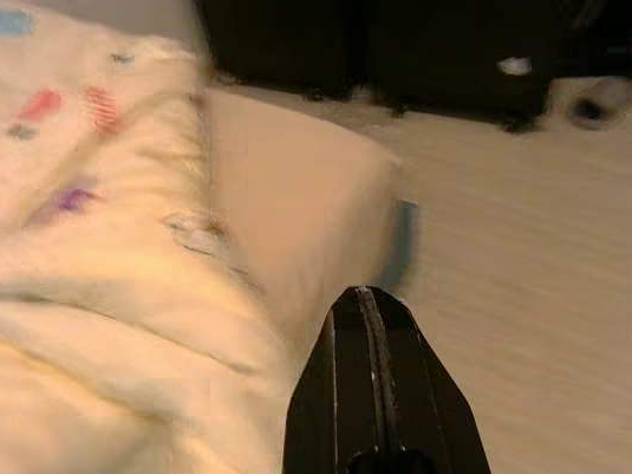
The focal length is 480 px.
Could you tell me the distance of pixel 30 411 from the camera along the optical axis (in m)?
0.39

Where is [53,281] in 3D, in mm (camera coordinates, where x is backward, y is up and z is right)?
(-422, -39, -227)

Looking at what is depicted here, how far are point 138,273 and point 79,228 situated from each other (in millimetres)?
88

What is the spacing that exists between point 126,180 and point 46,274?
0.432 ft

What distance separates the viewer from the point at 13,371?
41.4 centimetres

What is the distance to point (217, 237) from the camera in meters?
0.46

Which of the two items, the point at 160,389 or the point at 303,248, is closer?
the point at 160,389

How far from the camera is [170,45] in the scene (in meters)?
0.78

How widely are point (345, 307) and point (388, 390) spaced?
19 mm

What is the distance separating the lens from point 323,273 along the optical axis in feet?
1.91

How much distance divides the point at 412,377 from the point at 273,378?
0.33 m

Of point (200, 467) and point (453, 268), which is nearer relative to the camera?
point (200, 467)

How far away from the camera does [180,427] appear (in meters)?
0.36

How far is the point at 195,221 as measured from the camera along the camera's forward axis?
0.46m

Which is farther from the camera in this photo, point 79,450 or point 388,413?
point 79,450

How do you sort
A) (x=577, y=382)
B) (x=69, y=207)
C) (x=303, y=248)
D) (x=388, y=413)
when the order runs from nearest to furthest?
(x=388, y=413)
(x=69, y=207)
(x=303, y=248)
(x=577, y=382)

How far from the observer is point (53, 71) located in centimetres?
83.7

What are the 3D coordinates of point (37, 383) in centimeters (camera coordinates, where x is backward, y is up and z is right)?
(-40.4, -12.2, -23.1)

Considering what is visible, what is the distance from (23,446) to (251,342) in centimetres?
19.2

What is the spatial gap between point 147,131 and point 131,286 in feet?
0.89

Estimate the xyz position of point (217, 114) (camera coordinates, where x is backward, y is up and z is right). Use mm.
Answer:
(-800, 201, -160)

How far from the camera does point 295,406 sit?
7.7 cm

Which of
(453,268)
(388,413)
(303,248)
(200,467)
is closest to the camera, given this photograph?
(388,413)
